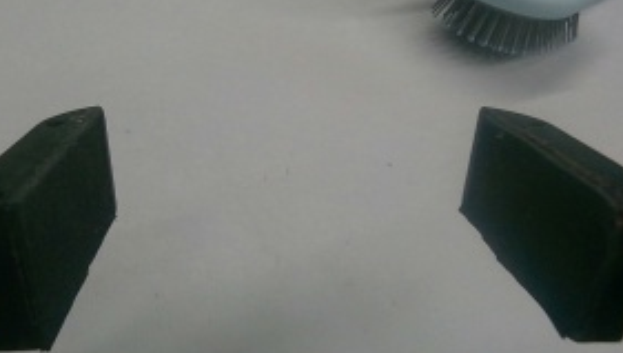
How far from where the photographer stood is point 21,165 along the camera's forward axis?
7.5 centimetres

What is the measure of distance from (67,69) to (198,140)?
7.3cm

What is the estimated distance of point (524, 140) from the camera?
0.298ft

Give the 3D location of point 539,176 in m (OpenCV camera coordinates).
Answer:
(0.039, 0.000, 0.088)

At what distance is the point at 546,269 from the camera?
3.45 inches

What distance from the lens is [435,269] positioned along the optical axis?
166 mm

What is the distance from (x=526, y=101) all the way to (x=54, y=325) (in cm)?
23.7

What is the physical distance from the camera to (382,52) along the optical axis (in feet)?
0.852

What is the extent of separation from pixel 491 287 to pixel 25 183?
144 millimetres

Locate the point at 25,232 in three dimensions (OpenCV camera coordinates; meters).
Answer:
(-0.042, 0.008, 0.067)

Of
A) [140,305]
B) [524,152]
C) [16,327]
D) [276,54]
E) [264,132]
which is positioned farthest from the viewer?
[276,54]

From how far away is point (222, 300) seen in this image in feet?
0.467

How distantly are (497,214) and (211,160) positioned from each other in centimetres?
11.1

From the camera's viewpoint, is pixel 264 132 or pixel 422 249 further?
pixel 264 132

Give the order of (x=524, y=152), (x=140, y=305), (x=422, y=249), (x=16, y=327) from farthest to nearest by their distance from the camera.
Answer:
1. (x=422, y=249)
2. (x=140, y=305)
3. (x=524, y=152)
4. (x=16, y=327)

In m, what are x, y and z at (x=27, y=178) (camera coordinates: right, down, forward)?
(-0.044, 0.000, 0.071)

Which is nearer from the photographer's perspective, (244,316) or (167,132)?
(244,316)

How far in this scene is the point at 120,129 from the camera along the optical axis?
0.183 m

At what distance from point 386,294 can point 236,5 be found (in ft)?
0.614

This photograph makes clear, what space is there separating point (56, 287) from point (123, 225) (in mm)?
78

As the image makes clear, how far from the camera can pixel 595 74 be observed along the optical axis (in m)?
0.282

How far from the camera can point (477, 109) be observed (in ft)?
0.779

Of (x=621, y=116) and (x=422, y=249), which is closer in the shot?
(x=422, y=249)
